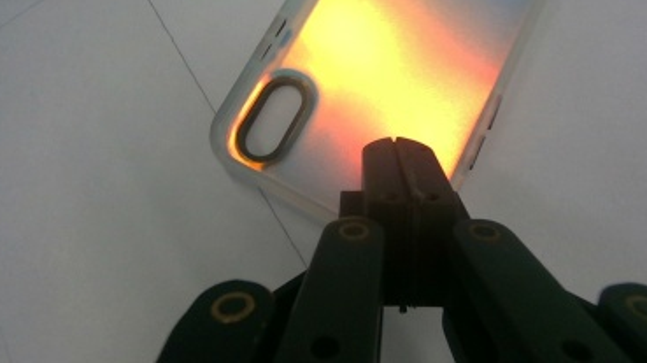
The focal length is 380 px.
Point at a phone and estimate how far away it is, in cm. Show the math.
Position in the image: (376, 65)
Edge pixels: (282, 8), (497, 106)
Size in pixels = √((497 − 282)² + (106 − 8)²) = 236 px
True size ≈ 8.0 cm
Distance = focal length × true size ÷ size in pixels = 380 × 8.0 ÷ 236 = 12.9 cm
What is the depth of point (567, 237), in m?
0.105
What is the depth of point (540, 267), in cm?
6.1
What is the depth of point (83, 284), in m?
0.119
